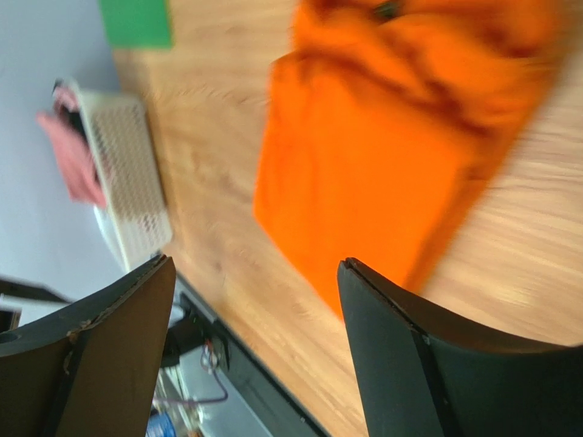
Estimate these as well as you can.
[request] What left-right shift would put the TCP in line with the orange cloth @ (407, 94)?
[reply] Around 8.3 cm right.
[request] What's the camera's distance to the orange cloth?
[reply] Looks like 21.3 cm.
